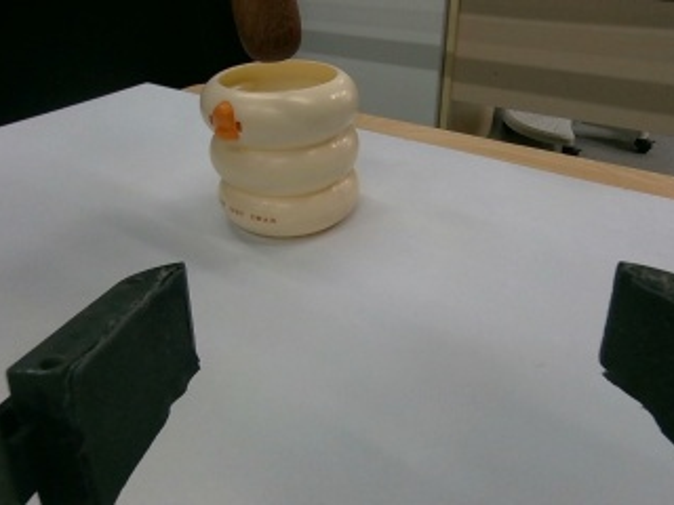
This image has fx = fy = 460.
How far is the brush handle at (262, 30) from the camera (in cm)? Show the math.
Physical size ≈ 2.9 cm
Endpoints: (239, 30), (300, 30)
Size in the image = 300 - 239 = 61 px
Distance = focal length · physical size / size in the image = 460 · 2.9 / 61 = 21.9 cm
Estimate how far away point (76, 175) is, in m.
0.400
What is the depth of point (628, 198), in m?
0.359
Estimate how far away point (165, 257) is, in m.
0.301
